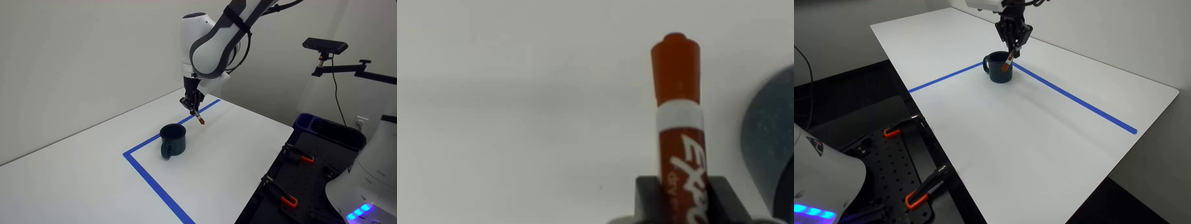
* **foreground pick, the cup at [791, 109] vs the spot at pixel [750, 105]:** cup at [791, 109]
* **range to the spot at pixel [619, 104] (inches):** 12.0
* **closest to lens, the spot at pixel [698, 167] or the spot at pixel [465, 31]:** spot at pixel [698, 167]
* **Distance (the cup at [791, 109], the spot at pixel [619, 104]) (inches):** 4.1
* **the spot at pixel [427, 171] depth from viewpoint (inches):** 12.9
